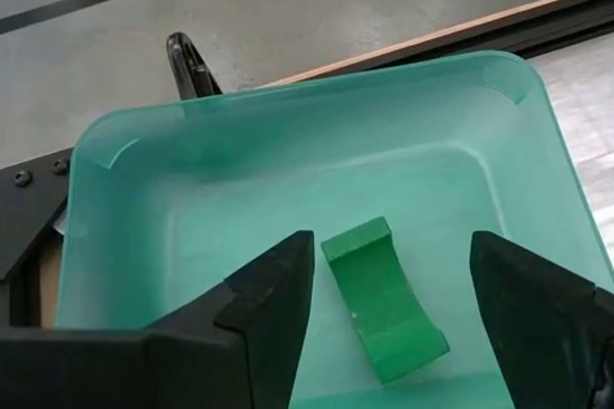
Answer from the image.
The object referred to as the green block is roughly 62 millimeters long.
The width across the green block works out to 27 millimeters.
